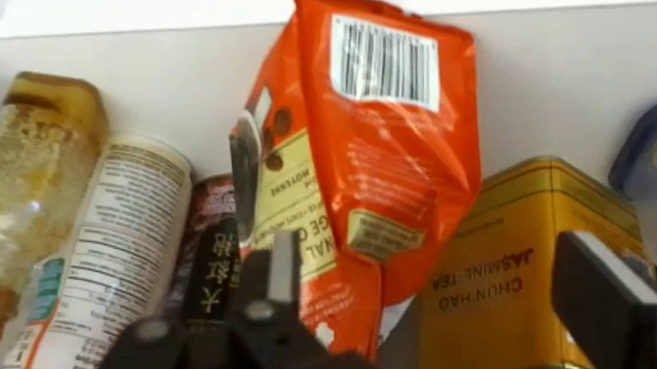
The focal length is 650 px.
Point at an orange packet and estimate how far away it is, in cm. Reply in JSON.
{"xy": [354, 136], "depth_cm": 20.9}
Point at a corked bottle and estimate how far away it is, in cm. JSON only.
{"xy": [25, 188], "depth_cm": 27.6}
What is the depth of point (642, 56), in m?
0.24
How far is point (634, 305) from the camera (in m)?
0.13
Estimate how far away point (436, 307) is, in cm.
31.5
